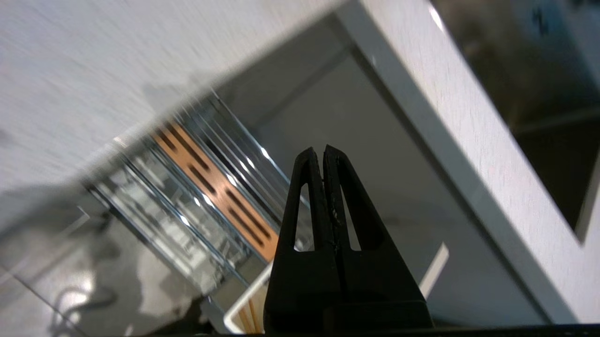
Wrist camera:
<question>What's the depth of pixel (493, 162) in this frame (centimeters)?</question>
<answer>37.8 cm</answer>
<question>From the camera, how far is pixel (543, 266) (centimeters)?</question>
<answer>39.8 cm</answer>
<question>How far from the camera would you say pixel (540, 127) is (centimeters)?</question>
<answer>75.6 cm</answer>
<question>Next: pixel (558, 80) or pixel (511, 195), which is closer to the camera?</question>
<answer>pixel (511, 195)</answer>
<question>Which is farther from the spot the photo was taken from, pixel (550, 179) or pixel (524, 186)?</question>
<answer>pixel (550, 179)</answer>
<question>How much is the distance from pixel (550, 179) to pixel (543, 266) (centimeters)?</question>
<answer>31.1 cm</answer>
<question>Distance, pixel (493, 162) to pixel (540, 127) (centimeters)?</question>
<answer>53.7 cm</answer>
